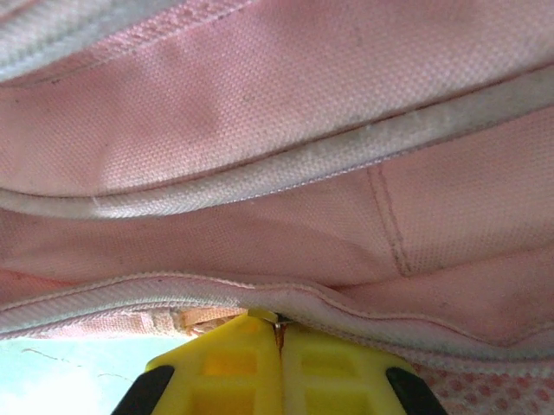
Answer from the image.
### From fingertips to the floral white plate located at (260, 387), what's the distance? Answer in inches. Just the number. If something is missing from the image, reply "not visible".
not visible

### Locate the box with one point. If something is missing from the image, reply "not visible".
not visible

